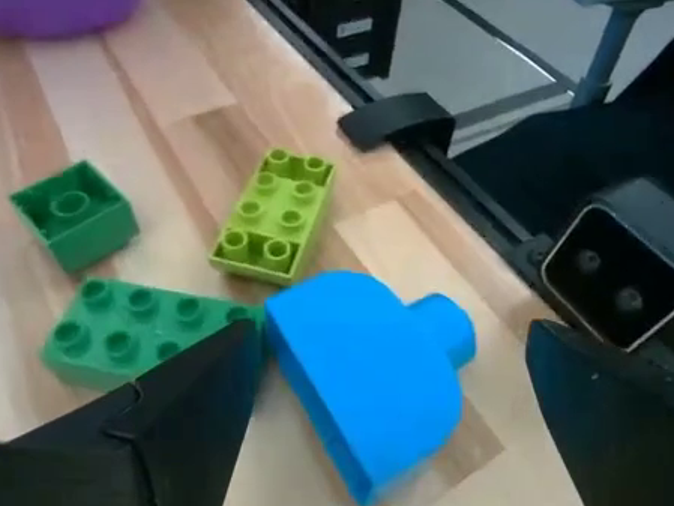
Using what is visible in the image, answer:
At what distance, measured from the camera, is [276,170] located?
207 millimetres

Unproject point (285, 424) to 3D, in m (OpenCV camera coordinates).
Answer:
(-0.017, 0.056, 0.159)

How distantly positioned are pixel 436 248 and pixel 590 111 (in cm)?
51.5

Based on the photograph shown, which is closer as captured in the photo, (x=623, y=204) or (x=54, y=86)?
(x=623, y=204)

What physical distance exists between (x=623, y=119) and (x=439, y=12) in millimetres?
1816

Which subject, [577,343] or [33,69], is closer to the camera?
[577,343]

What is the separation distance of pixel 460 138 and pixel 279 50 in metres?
1.395

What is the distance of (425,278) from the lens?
0.652 ft

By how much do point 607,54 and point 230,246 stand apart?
69.6 cm

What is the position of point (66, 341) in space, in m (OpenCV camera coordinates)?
(-0.084, 0.028, 0.153)

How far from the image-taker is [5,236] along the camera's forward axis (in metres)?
0.202

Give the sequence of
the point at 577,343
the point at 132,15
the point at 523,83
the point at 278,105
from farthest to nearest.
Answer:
the point at 523,83 → the point at 132,15 → the point at 278,105 → the point at 577,343

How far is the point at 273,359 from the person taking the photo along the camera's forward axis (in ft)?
0.567

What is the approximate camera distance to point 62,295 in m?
0.186

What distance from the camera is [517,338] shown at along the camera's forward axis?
183 millimetres

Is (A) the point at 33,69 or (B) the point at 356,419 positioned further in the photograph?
(A) the point at 33,69

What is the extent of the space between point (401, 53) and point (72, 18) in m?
1.792

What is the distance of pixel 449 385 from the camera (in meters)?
0.137

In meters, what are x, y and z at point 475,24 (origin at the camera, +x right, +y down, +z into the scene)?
(0.604, -0.995, 2.102)

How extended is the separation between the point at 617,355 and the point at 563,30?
2432mm

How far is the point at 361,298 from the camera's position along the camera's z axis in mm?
154

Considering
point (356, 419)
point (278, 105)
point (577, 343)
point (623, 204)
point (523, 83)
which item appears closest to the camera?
point (577, 343)

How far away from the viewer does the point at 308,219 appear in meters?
0.189
